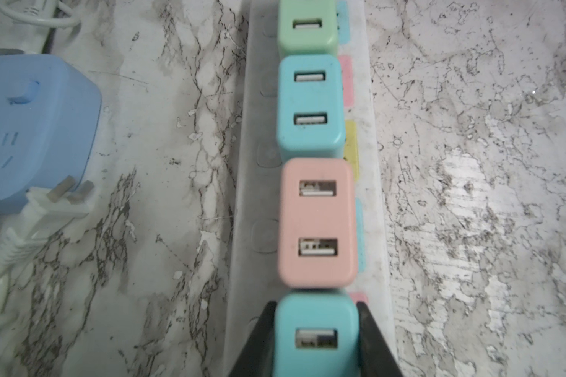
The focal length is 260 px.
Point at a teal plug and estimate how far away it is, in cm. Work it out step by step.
Location: (313, 345)
Edges: (275, 342), (358, 342)
Apparent size = 358 - 275 = 83 px
Actual size ≈ 2.3 cm
Distance from the camera = focal length × actual size / apparent size = 260 × 2.3 / 83 = 7.2 cm
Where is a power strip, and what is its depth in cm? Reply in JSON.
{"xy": [372, 182], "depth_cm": 12.2}
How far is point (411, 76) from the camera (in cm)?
17.1
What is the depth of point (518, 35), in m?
0.179
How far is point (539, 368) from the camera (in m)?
0.124
